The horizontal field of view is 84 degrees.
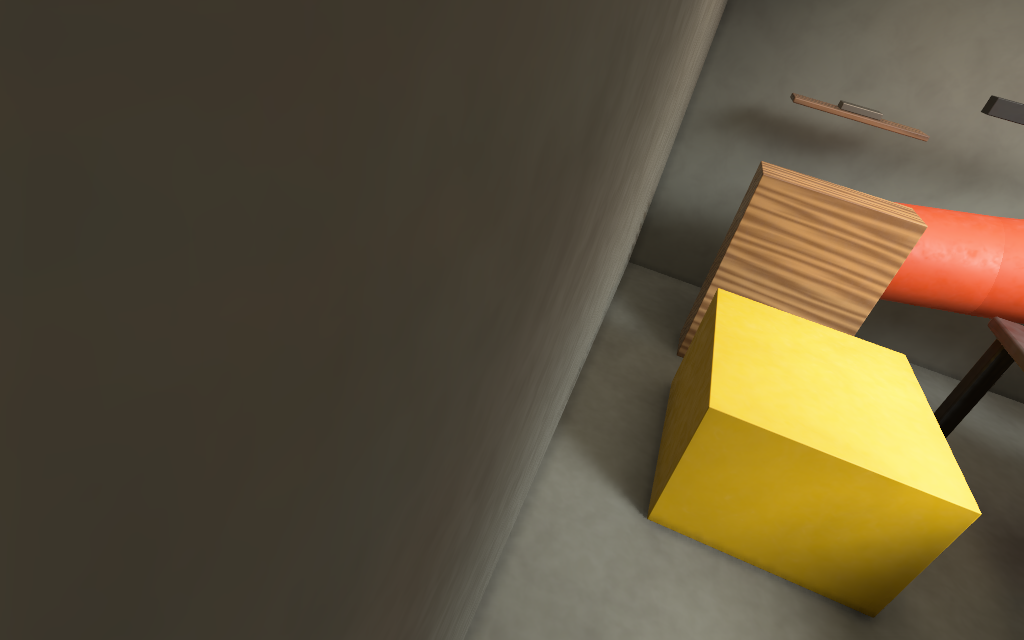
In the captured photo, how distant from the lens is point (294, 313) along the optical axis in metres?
0.128

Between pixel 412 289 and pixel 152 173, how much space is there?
4.50 inches

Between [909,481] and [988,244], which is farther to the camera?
[988,244]

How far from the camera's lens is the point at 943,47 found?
8.727 feet

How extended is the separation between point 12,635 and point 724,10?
134.63 inches

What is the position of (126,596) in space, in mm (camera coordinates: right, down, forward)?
(-74, 53, 109)

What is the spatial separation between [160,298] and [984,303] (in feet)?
10.184

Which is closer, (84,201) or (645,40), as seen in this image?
(84,201)

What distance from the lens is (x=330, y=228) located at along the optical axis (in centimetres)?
12.9

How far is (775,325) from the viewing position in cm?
218.3

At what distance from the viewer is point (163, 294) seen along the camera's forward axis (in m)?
0.090

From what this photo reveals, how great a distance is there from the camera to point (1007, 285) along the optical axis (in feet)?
7.660

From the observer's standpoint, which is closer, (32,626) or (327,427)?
(32,626)

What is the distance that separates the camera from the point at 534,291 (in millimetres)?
444

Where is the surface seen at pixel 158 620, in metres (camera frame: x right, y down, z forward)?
(-0.076, 0.065, 0.122)

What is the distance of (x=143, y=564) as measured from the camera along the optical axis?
0.110m

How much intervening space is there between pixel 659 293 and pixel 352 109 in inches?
133.10

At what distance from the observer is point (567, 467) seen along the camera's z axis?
2044mm

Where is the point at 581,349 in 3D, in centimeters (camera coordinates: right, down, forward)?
(21.0, 8.9, 172.2)

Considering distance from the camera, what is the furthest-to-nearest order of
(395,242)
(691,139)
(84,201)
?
(691,139), (395,242), (84,201)

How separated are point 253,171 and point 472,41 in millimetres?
92

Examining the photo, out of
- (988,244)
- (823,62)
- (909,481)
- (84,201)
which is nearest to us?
(84,201)

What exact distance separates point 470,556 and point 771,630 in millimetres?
1367
